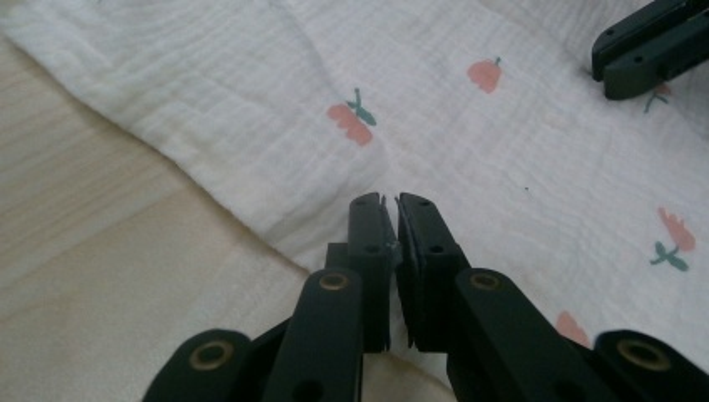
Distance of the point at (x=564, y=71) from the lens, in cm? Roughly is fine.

18 cm

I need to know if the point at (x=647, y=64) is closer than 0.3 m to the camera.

Yes

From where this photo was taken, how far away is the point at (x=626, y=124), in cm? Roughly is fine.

17 cm

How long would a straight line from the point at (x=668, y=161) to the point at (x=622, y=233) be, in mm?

53 mm

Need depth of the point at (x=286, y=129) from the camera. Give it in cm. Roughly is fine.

13 cm

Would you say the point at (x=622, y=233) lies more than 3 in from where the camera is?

Yes

